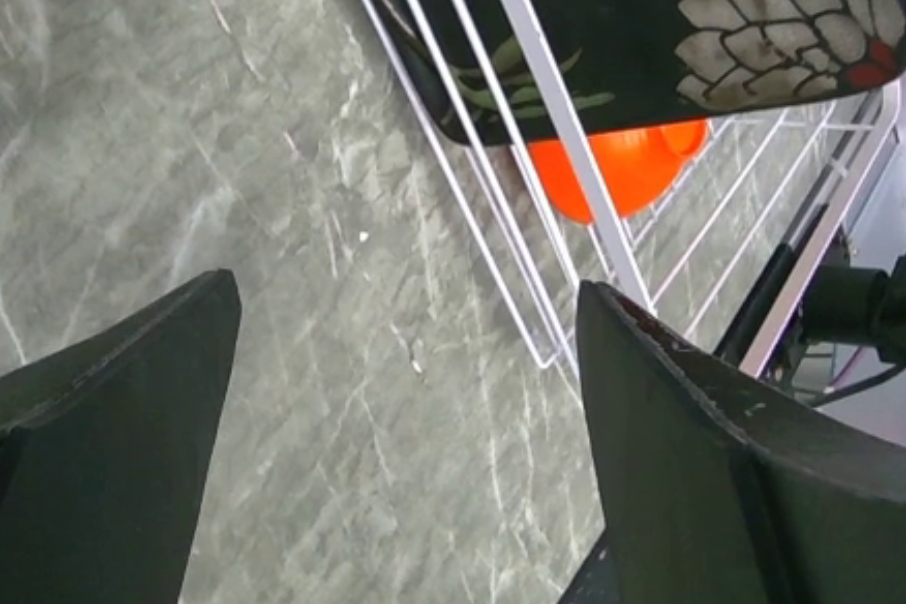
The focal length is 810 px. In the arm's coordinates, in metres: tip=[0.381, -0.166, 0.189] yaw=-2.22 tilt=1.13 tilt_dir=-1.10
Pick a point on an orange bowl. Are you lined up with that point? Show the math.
Orange bowl: pixel (640, 162)
Going straight down, the gripper lands at: (77, 275)
Offset right in the image ~ 0.242 m
Offset up in the image ~ 0.056 m
Image right, in the arm's axes = (cos(yaw), sin(yaw)) = (cos(-2.22), sin(-2.22)) = (-0.605, -0.797)
Image up, in the arm's axes = (-sin(yaw), cos(yaw)) = (0.797, -0.605)
Move = offset right * image right + offset up * image up = 0.242 * (-0.605, -0.797) + 0.056 * (0.797, -0.605) = (-0.102, -0.227) m
Target = tip + move = (0.381, -0.166) + (-0.102, -0.227) = (0.279, -0.393) m
Distance to move = sqrt((-0.102)**2 + (-0.227)**2) = 0.249 m
Lined up (within 0.02 m)? 0.249 >= 0.02, so no
